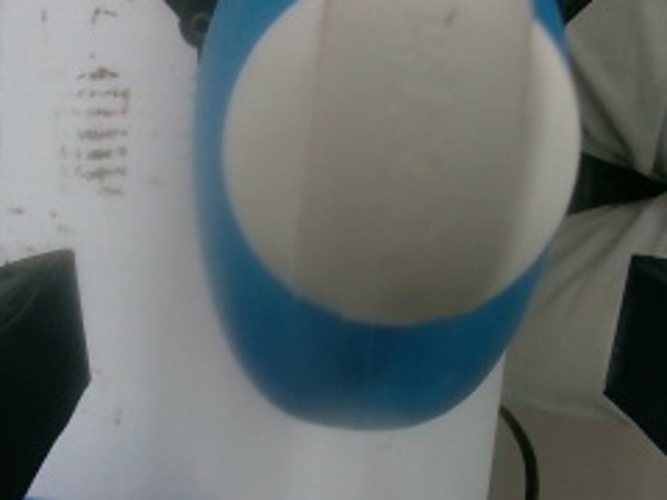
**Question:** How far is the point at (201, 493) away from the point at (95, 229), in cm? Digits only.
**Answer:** 17.0

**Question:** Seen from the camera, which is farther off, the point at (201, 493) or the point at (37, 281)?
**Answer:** point at (201, 493)

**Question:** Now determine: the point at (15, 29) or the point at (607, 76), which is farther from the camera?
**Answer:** point at (607, 76)

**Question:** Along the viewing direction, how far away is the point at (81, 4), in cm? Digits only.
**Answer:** 33.1

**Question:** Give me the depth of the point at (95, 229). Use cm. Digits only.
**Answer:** 34.1

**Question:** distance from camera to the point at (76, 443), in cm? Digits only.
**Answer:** 35.3

